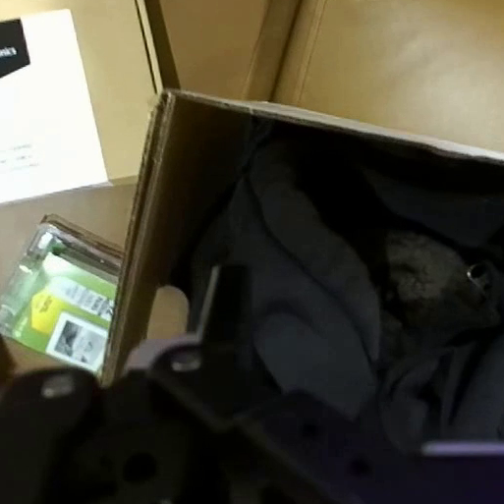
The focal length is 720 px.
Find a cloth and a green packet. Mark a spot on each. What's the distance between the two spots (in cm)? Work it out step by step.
Cloth: at (313, 308), depth ≈ 33.8 cm
Green packet: at (68, 301), depth ≈ 54.6 cm
Difference in the image plane ≈ 18.8 cm
Depth difference = 54.6 - 33.8 = 20.8 cm
Total distance = sqrt(difference in the image plane^2 + depth difference^2) = sqrt(18.8^2 + 20.8^2) = 28.0 cm
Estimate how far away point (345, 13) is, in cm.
59.1
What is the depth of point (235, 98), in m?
0.59
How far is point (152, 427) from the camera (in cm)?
11.1
